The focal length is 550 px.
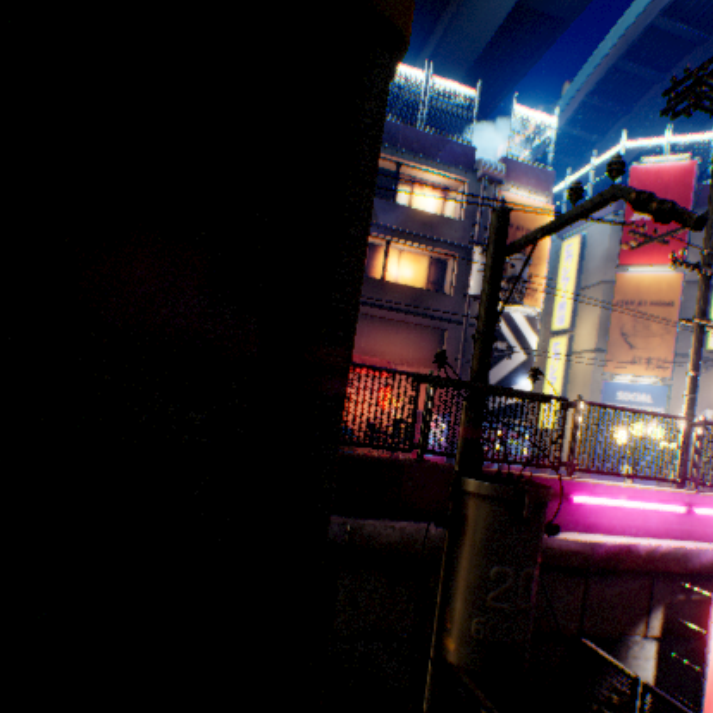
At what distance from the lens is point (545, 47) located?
35246mm

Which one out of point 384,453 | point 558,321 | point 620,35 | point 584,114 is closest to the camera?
point 384,453

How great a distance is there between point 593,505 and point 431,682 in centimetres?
400

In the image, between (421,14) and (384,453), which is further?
(421,14)

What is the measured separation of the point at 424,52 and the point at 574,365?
24662 mm

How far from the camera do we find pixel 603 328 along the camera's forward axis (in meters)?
22.9

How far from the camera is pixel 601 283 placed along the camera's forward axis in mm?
23334

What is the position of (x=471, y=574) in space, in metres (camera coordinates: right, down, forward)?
(0.98, 1.87, 4.47)

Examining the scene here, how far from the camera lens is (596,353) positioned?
22872 millimetres

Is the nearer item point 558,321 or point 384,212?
point 384,212

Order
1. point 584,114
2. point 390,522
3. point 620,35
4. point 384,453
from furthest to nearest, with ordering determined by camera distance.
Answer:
point 584,114
point 620,35
point 384,453
point 390,522

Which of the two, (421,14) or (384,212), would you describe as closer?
(384,212)

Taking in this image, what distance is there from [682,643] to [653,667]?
2.10 feet

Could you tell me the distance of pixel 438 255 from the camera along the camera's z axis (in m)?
22.5

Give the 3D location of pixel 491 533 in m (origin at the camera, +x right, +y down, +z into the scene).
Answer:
(1.15, 1.50, 4.43)

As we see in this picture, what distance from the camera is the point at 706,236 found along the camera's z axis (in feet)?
32.5

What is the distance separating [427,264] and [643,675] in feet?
57.8

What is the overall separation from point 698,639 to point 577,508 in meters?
2.98

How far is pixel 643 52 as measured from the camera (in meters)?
32.4

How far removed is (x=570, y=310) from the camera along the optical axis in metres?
24.8

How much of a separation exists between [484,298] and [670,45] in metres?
34.9

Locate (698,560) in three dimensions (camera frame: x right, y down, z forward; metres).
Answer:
(5.21, 3.10, 7.55)

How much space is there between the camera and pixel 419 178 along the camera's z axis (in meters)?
22.9
